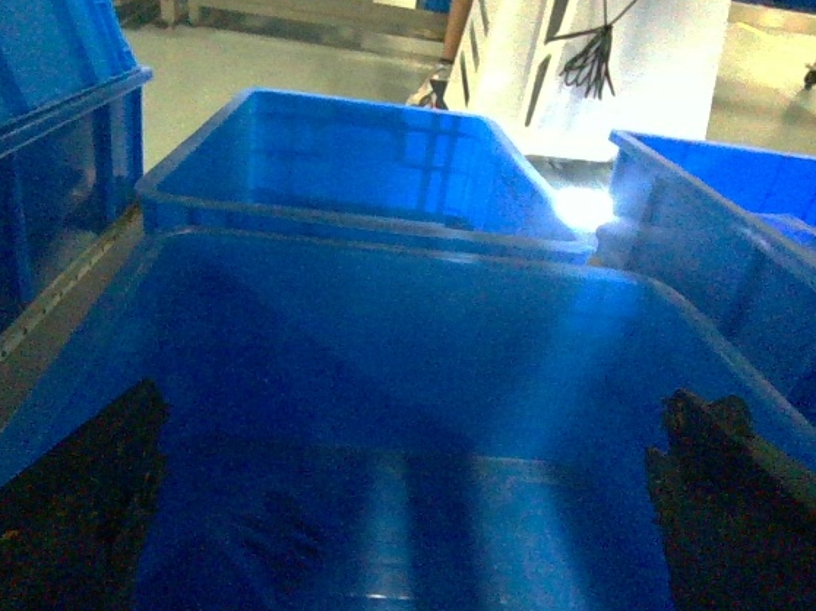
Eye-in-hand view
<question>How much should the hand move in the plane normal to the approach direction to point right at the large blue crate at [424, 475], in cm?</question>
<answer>Right 3.2 cm, then down 26.6 cm.</answer>
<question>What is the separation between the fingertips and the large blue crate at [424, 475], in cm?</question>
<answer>34.3 cm.</answer>
